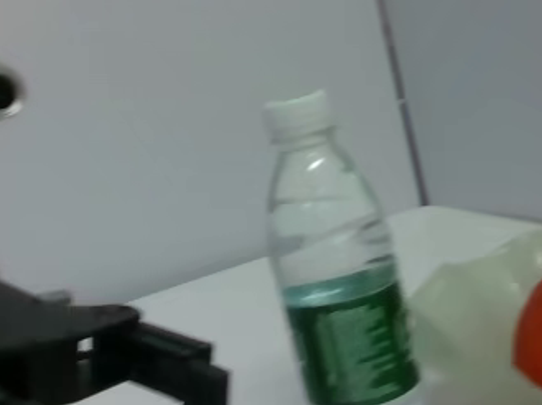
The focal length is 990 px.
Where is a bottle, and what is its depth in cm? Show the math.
Location: (330, 239)
Opposite edges: (280, 292), (395, 263)
Size in pixels = √((395 − 280)² + (292 − 263)²) = 119 px
Actual size ≈ 5.7 cm
Distance from the camera = focal length × actual size ÷ size in pixels = 990 × 5.7 ÷ 119 = 47.4 cm
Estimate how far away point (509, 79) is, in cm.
81.5
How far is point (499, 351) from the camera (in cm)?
52.4
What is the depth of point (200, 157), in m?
0.90
